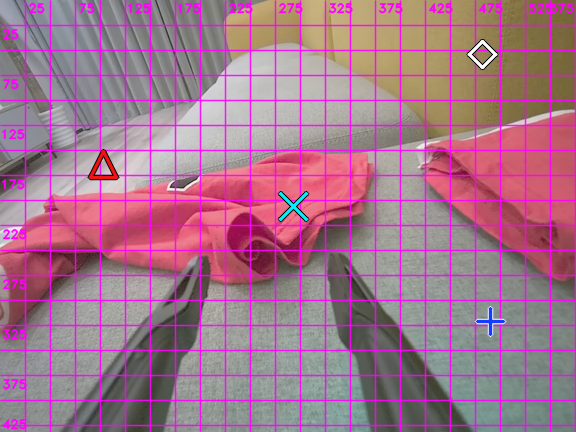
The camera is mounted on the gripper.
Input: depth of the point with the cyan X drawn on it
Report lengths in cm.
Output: 20.4 centimeters
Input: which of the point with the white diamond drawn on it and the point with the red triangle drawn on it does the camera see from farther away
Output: The point with the red triangle drawn on it
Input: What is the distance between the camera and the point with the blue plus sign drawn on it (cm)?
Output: 13.2 centimeters
